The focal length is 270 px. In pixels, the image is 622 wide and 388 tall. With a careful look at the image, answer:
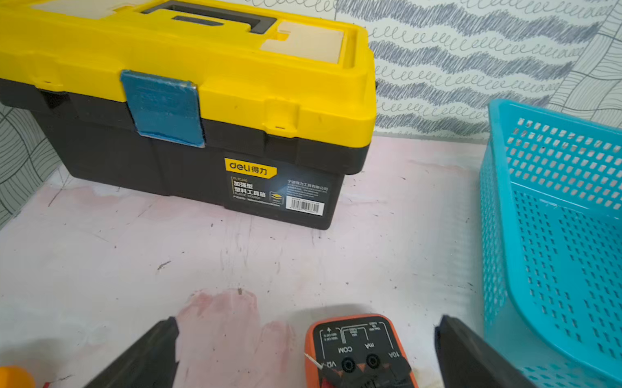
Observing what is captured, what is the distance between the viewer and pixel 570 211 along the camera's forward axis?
0.399 meters

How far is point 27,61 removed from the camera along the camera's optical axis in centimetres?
22.3

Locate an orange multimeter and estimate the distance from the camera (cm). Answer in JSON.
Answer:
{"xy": [358, 365], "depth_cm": 20.8}

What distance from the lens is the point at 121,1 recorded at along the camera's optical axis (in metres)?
0.274

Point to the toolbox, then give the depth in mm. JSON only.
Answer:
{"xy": [176, 70], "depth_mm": 218}

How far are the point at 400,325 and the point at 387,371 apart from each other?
0.076m

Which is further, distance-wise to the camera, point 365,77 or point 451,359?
point 365,77

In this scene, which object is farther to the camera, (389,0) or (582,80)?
(582,80)

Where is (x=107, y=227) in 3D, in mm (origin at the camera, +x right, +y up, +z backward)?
(-225, -34, -302)

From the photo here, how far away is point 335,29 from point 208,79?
154 mm

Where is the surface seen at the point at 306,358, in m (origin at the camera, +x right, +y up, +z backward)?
(-0.003, -0.120, -0.219)

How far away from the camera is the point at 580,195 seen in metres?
0.395

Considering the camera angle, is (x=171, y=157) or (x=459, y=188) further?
(x=459, y=188)

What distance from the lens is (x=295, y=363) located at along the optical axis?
0.235m

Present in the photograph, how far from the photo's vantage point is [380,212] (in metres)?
0.363

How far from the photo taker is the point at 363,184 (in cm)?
39.6

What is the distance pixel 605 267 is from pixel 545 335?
0.276m

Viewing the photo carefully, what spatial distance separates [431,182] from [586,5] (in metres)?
0.335

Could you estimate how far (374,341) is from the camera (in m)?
0.220
